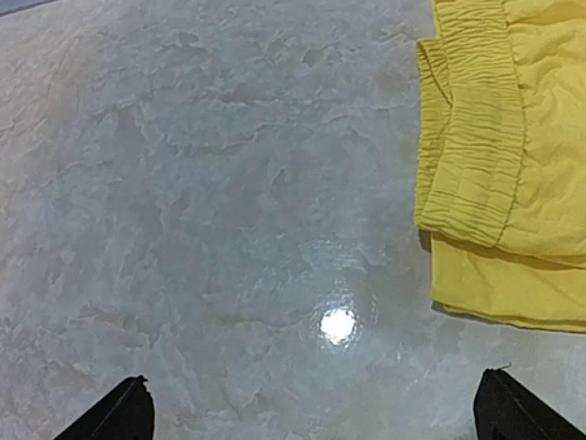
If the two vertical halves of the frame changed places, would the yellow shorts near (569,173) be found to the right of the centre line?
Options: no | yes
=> no
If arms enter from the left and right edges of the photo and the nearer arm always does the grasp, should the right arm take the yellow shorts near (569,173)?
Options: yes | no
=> yes
